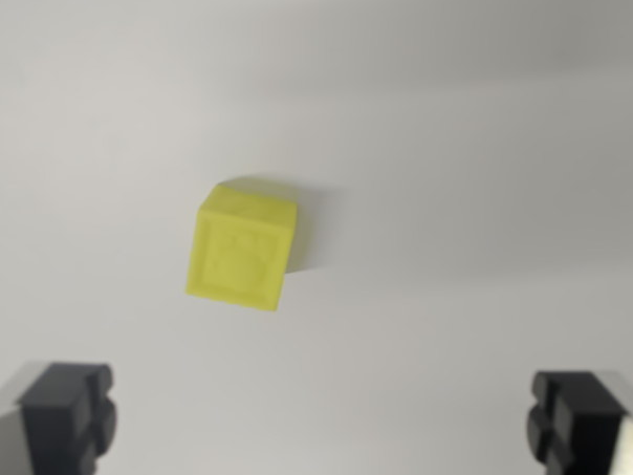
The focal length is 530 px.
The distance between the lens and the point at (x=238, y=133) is 0.337 m.
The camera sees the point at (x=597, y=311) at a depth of 0.360 m.
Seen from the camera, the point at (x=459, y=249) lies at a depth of 0.351 m.
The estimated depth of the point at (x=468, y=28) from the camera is 0.318 m.
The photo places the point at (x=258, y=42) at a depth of 0.323 m.
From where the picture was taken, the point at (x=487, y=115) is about 0.330 m away.
